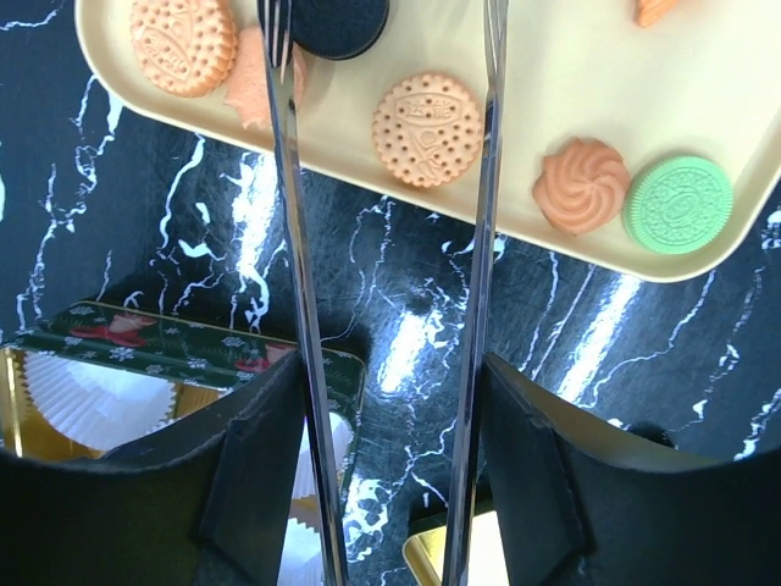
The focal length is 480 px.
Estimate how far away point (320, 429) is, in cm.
13.0
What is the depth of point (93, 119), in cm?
22.7
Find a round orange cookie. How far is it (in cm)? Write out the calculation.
Location: (428, 128)
Edge pixels: (409, 77), (445, 183)
Size in the image = √((445 - 409)² + (183 - 77)²) = 112 px
True size ≈ 4.6 cm
Depth = focal length × true size / size in the image = 480 × 4.6 / 112 = 19.7 cm
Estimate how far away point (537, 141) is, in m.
0.21
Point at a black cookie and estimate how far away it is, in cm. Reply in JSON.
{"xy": [341, 23], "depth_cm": 18.4}
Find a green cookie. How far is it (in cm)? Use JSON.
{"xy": [676, 204], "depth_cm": 21.2}
